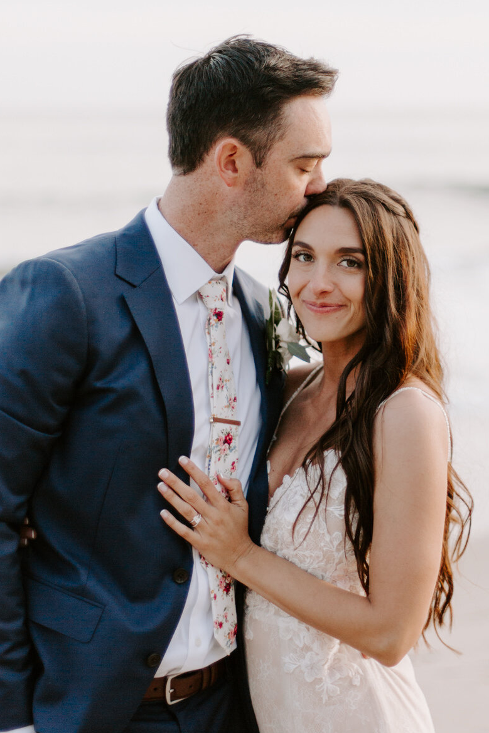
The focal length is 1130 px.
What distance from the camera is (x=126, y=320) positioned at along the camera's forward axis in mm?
2233

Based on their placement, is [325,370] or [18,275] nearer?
[18,275]

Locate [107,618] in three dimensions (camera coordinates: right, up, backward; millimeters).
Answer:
(-264, -486, -2158)

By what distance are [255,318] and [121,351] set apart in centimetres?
53

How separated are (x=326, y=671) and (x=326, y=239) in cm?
96

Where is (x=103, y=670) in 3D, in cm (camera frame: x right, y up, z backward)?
(-27, -59, -215)

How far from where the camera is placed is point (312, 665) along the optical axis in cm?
243

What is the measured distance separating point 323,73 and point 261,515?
96 cm

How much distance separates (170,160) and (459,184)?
20.6 meters

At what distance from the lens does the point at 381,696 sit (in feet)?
8.04

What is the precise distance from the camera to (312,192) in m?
2.58

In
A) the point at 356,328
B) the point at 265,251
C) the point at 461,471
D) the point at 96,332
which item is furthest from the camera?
the point at 265,251

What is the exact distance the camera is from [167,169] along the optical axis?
23.2m

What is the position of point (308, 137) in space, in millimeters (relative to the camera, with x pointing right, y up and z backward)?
(135, 479, -2421)

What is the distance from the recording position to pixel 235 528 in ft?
7.64

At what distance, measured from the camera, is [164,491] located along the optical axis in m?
2.23

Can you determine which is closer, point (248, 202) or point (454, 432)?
point (248, 202)

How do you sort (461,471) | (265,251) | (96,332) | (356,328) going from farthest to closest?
(265,251), (461,471), (356,328), (96,332)

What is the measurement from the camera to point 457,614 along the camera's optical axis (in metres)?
6.02

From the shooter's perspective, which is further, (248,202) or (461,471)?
(461,471)

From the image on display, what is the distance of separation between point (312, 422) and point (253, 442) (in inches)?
7.8

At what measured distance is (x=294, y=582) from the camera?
2.39 meters

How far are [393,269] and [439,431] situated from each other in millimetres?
390
